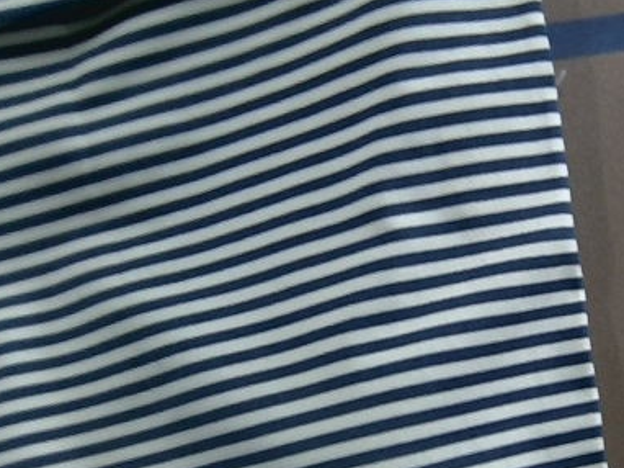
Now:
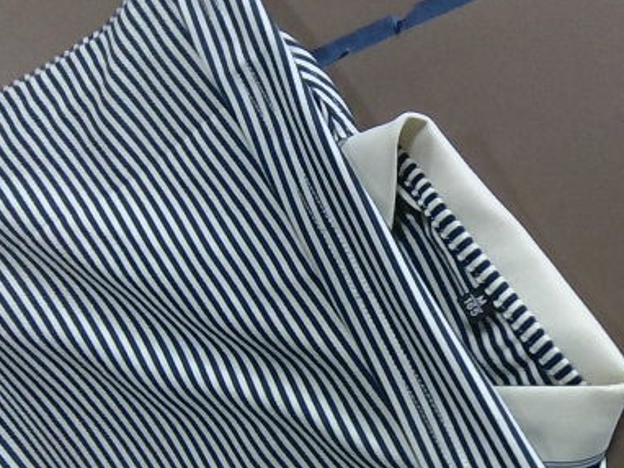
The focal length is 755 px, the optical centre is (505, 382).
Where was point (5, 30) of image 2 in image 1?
out of view
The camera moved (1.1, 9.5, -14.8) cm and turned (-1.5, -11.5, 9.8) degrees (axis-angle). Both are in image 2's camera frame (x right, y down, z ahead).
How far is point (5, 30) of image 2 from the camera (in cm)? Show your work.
Match in image 1: out of view, so can't triangulate
Estimated depth ≈ 39.5 cm
